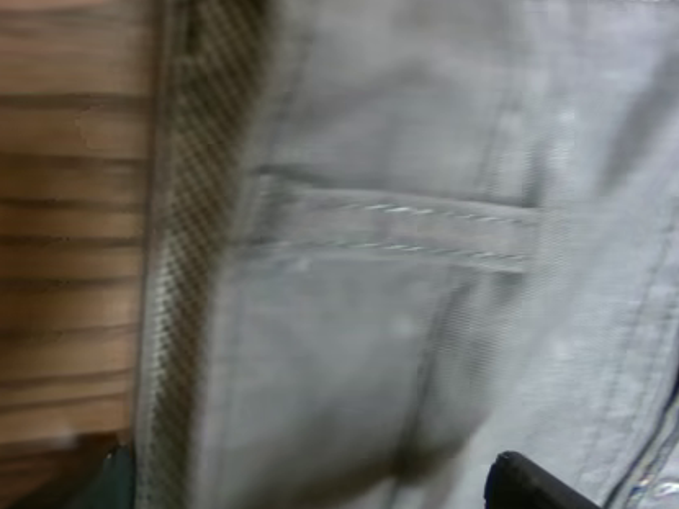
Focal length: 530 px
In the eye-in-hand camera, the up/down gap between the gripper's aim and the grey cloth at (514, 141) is 5 centimetres up.
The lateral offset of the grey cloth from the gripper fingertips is 4 centimetres to the right.
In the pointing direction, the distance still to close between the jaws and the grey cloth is 4 centimetres.
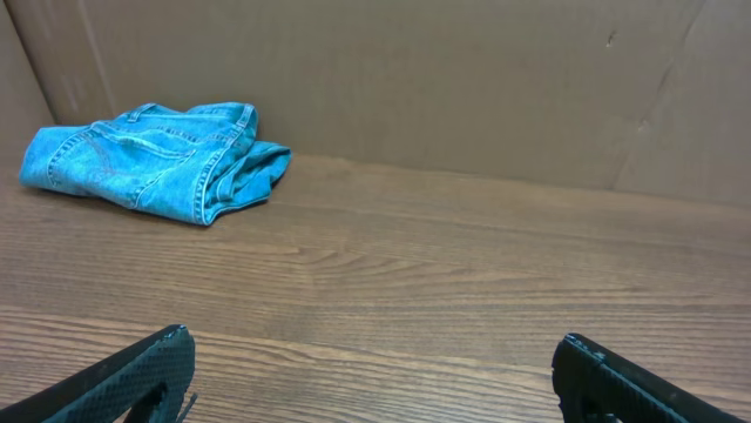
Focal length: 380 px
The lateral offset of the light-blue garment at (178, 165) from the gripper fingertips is 23 centimetres to the left.
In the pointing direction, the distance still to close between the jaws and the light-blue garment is 35 centimetres.
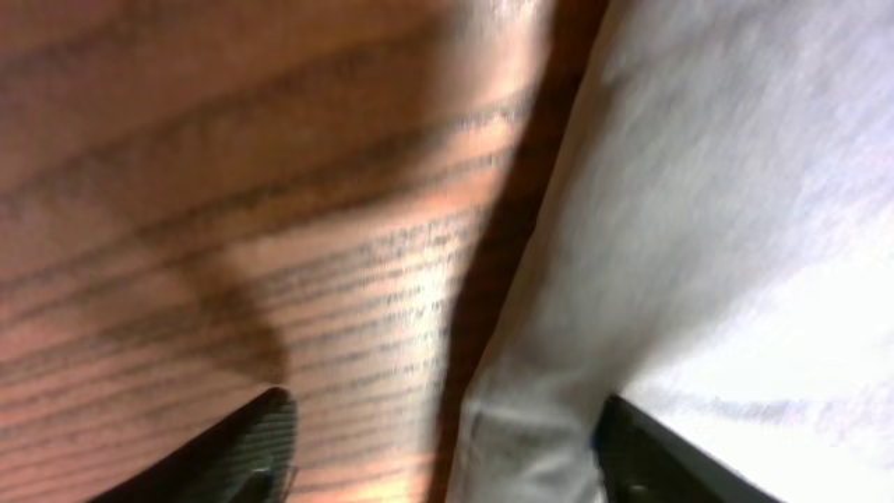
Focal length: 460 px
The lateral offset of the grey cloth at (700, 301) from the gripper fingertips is 5 centimetres to the right.
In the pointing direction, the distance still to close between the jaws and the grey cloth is 1 centimetre.
